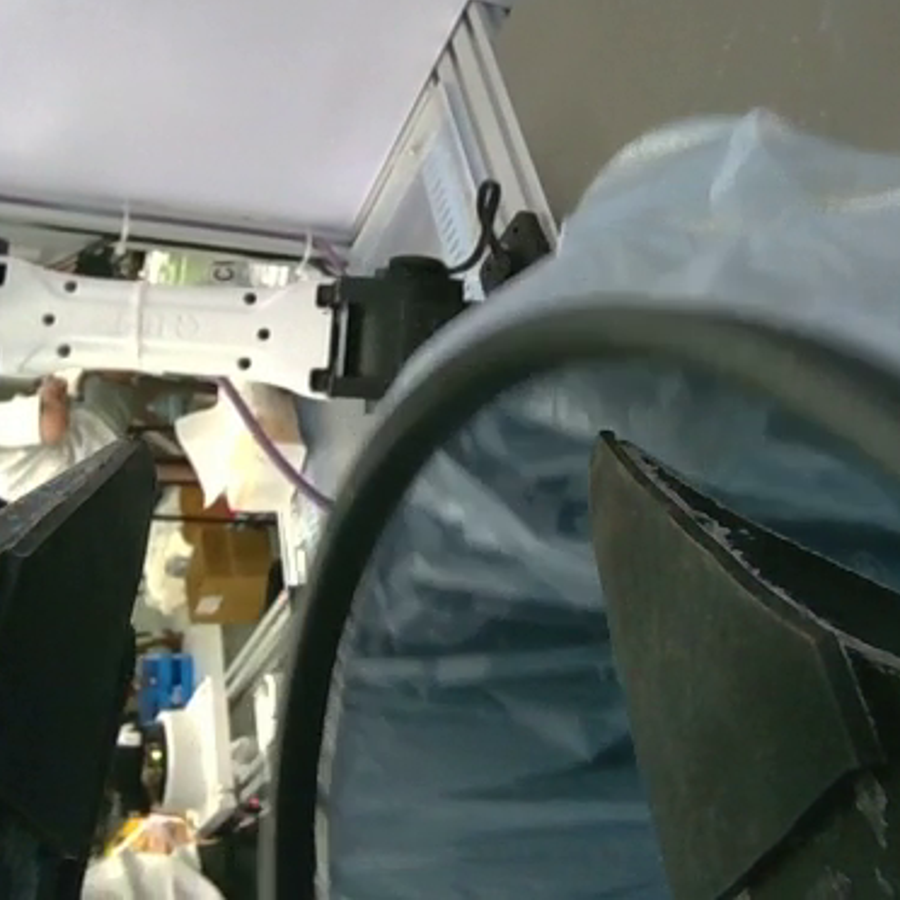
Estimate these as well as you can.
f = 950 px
Relative to the end effector, the trash bag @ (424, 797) falls on the right.
